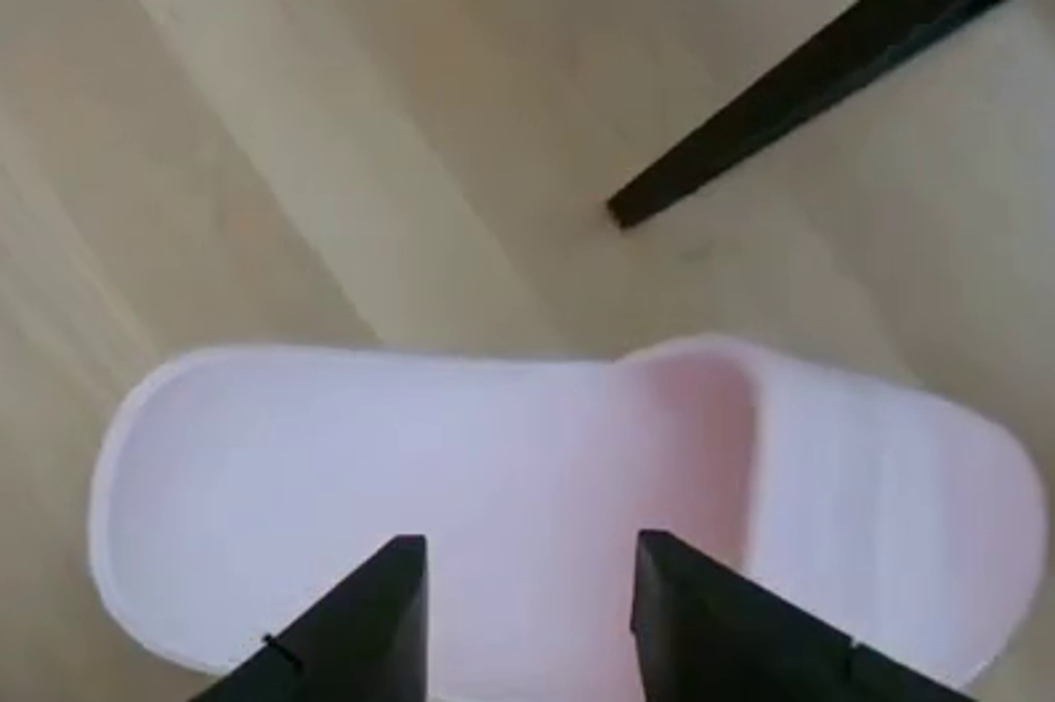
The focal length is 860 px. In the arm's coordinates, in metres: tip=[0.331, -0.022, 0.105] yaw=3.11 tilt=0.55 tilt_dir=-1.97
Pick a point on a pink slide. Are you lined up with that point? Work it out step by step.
Pink slide: pixel (575, 565)
Spot straight below the gripper: (378, 559)
Error right in the image ~ 0.052 m
Error up in the image ~ -0.001 m
Image right, in the arm's axes = (cos(yaw), sin(yaw)) = (cos(3.11), sin(3.11)) = (-1.000, 0.032)
Image up, in the arm's axes = (-sin(yaw), cos(yaw)) = (-0.032, -1.000)
Move = error right * image right + error up * image up = 0.052 * (-1.000, 0.032) + (-0.001) * (-0.032, -1.000) = (-0.052, 0.003) m
Goal = tip + move = (0.331, -0.022) + (-0.052, 0.003) = (0.279, -0.019) m
Distance to move = sqrt((-0.052)**2 + 0.003**2) = 0.052 m
Lined up (within 0.02 m)? 0.052 >= 0.02, so no
